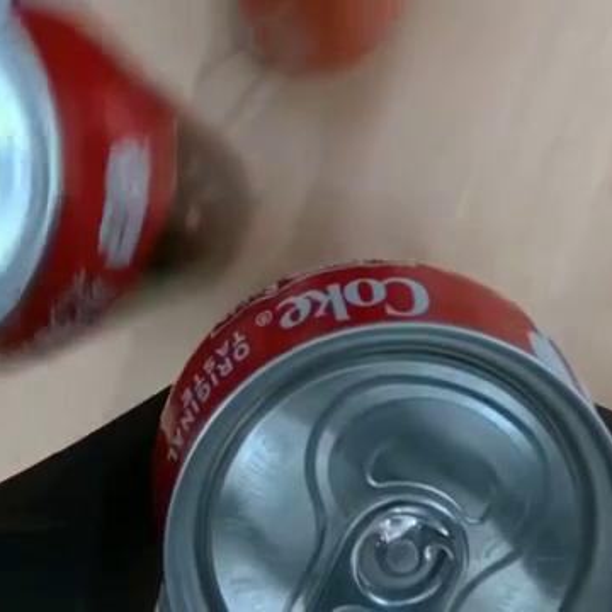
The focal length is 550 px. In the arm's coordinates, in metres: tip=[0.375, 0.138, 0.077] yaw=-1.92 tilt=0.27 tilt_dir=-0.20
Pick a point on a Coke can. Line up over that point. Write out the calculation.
Coke can: pixel (391, 446)
Where the gripper would land: (368, 403)
Gap right in the picture ≈ 0.001 m
Gap up in the picture ≈ 0.006 m (measured parallel to the ground, though from here the point appears below the landing spot)
Picture right, in the arm's axes = (cos(yaw), sin(yaw)) = (cos(-1.92), sin(-1.92)) = (-0.342, -0.940)
Picture up, in the arm's axes = (-sin(yaw), cos(yaw)) = (0.940, -0.342)
Move = gap right × picture right + gap up × picture up = 0.001 × (-0.342, -0.940) + 0.006 × (0.940, -0.342) = (0.005, -0.003) m
Target = tip + move = (0.375, 0.138) + (0.005, -0.003) = (0.380, 0.135) m
Distance to move = √(0.005² + (-0.003)²) = 0.006 m
Lined up already (within 0.02 m)? 0.006 < 0.02, so yes
